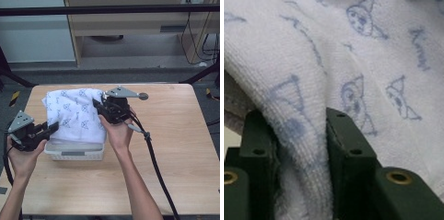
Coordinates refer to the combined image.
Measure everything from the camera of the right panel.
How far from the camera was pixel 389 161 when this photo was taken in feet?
0.425

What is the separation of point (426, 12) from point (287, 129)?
5.43 inches

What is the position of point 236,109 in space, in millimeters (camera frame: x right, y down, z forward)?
(-35, 0, 100)

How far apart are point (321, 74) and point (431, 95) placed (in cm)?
9.7

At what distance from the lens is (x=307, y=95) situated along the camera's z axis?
9.3 centimetres

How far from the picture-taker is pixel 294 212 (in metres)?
0.084

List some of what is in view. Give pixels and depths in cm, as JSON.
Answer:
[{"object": "fabric", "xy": [303, 136], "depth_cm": 8.8}]

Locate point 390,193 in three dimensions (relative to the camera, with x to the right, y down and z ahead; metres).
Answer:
(0.012, 0.018, 0.068)

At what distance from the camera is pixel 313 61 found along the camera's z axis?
101mm

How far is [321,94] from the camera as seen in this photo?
9.9cm

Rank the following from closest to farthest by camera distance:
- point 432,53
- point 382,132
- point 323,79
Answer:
point 323,79, point 382,132, point 432,53

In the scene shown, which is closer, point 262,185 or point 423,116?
point 262,185

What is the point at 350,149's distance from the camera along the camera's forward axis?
0.269 ft

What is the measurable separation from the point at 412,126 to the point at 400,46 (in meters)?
0.045

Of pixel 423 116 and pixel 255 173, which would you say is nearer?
pixel 255 173

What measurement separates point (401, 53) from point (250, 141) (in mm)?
121

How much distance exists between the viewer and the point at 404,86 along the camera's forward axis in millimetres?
174

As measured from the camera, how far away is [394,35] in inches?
6.88
